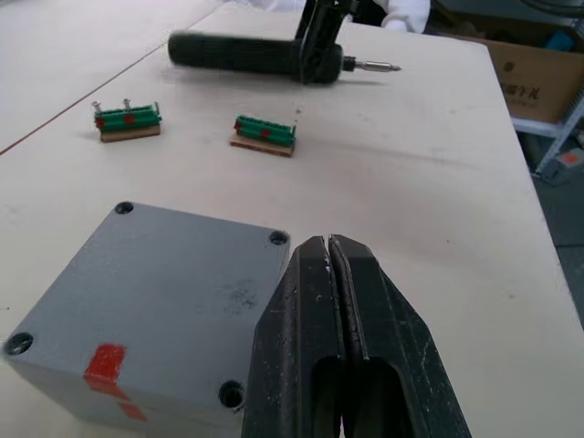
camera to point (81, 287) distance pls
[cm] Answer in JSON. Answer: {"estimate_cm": 12.4}
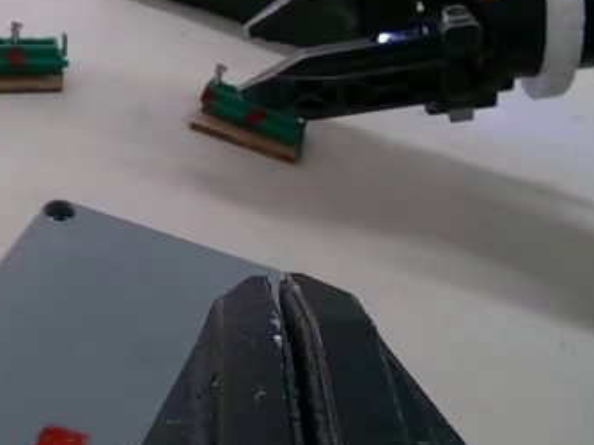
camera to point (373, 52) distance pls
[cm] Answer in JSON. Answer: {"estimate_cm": 26.0}
